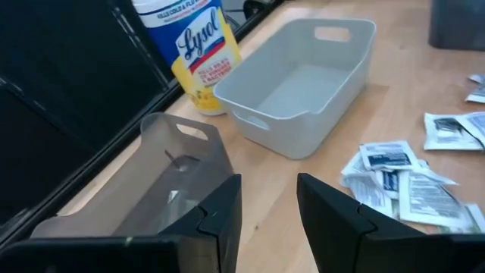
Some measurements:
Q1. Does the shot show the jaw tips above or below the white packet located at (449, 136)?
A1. below

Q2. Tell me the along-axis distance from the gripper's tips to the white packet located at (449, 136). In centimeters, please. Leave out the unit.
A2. 13.9

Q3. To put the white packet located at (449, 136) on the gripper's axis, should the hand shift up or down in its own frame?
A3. down

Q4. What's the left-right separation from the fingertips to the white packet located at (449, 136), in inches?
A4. 7.8 to the right

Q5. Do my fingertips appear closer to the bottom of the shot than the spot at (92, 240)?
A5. no

